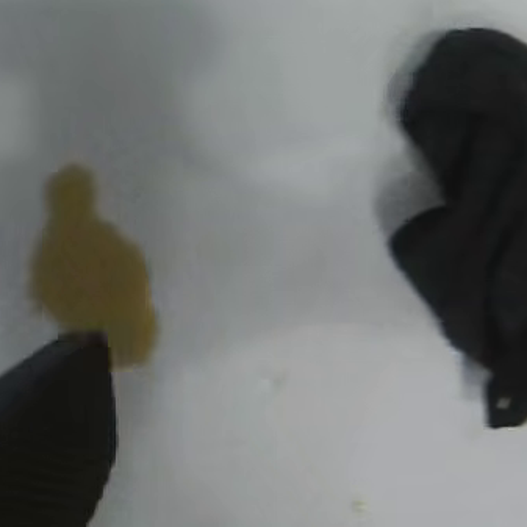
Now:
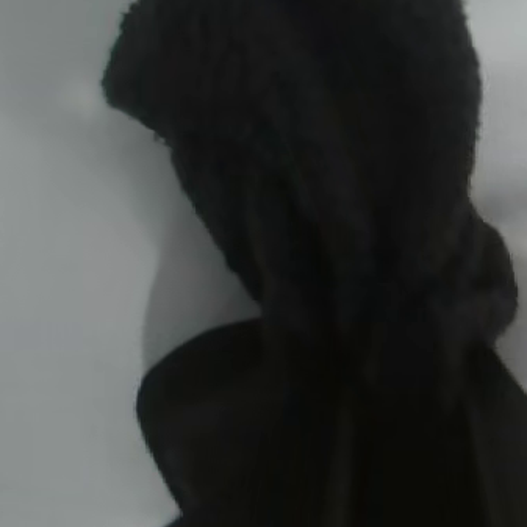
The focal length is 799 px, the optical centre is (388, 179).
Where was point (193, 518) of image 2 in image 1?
on the gripper
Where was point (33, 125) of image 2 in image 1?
out of view
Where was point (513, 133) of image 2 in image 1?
[178, 259]
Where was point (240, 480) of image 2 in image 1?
on the gripper
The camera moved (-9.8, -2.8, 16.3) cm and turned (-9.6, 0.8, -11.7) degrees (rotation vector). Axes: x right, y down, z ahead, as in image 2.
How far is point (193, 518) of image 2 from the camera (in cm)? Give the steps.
Same point in image 1: it moves with the camera, so can't triangulate
Depth by eye ≈ 7.2 cm
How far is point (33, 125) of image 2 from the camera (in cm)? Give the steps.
Same point in image 1: out of view, so can't triangulate
Depth by eye ≈ 13.4 cm
